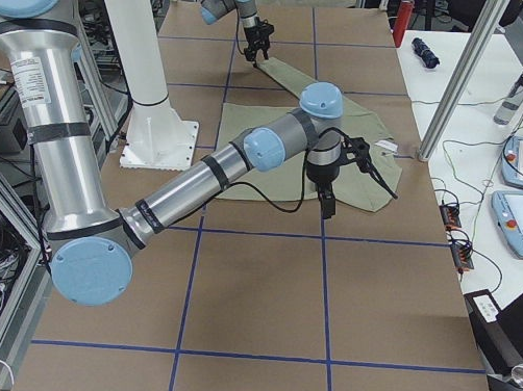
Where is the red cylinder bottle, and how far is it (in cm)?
(403, 16), 197.3 cm
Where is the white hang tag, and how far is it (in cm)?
(382, 144), 148.4 cm
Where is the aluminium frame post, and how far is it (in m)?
(488, 20), 1.021 m
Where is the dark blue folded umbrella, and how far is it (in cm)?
(428, 55), 200.1 cm
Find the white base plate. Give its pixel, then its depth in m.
(157, 138), 1.381 m
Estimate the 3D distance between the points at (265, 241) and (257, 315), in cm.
25.5
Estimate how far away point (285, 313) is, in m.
1.087
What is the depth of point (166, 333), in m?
1.052
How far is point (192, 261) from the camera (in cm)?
118.4
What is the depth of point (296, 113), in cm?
69.3
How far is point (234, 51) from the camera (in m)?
1.858
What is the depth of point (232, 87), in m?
1.705
